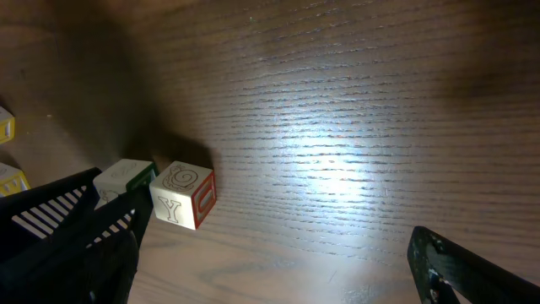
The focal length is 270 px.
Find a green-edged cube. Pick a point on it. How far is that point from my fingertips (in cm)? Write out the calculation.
Where the fingertips would meet: at (266, 251), depth ≈ 9.5 cm
Green-edged cube: at (125, 176), depth ≈ 18.4 cm
Ahead = object depth - fingertip depth = 18.4 - 9.5 = 8.9 cm
Right of the fingertips ≈ -9.6 cm
Down from the fingertips ≈ -1.7 cm
Distance = √(ahead² + right² + down²) = √(8.9² + (-9.6)² + (-1.7)²) = 13.2 cm
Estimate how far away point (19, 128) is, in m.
0.236
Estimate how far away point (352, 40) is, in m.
0.118
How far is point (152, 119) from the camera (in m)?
0.179
